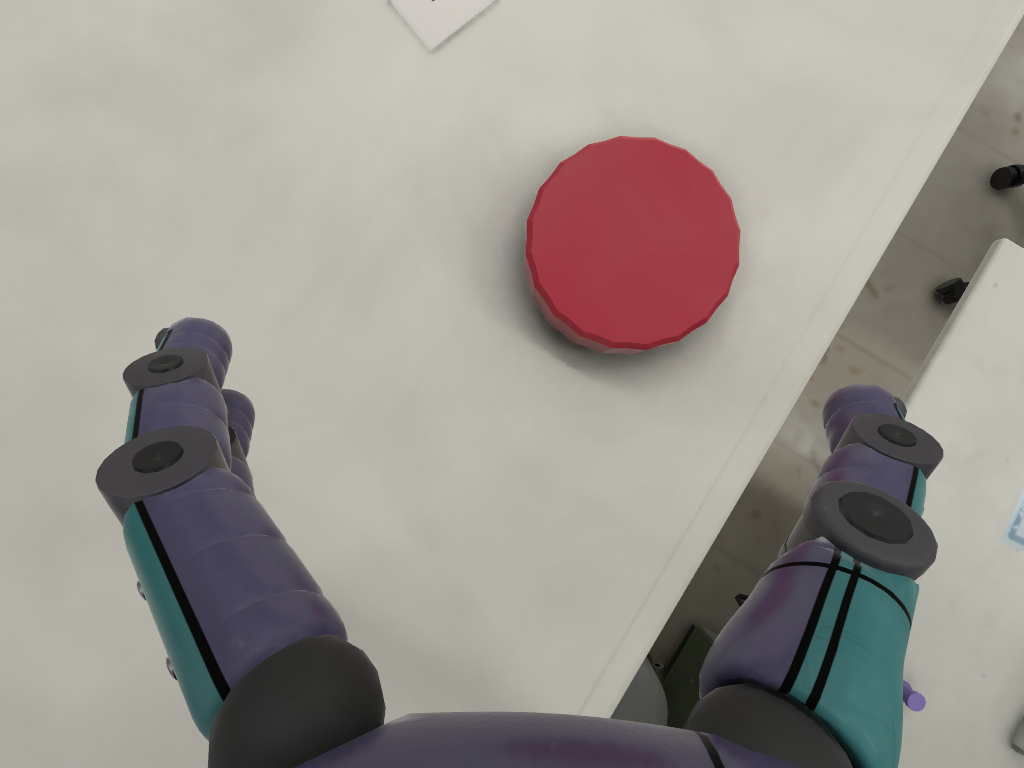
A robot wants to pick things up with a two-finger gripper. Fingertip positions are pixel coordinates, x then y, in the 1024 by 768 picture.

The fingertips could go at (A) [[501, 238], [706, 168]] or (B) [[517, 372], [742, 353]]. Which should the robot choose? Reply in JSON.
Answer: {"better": "A", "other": "slips"}

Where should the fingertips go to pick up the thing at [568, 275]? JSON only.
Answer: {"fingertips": [[535, 183], [709, 325]]}

